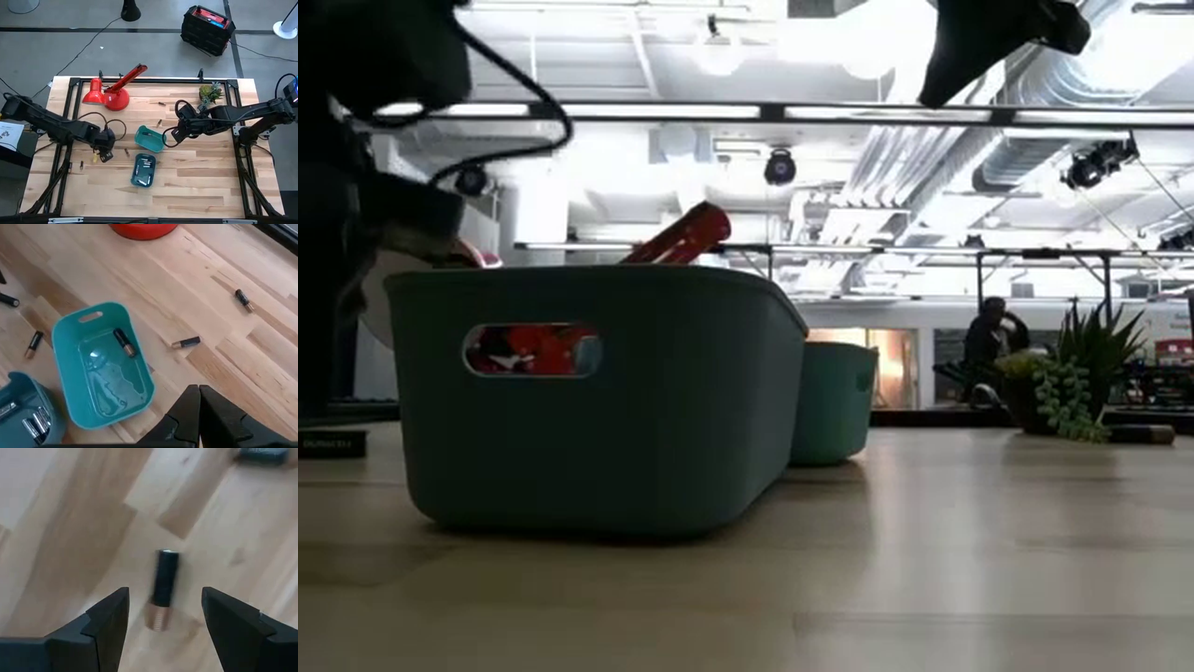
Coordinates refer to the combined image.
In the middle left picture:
Operator: Give an estimate of the overall length of the teal tray at x=100, y=365. [cm] Leave out the unit.
Robot: 16
Operator: I'm about to grab the teal tray at x=100, y=365. How wide is it in cm? Leave out the unit.
Robot: 11
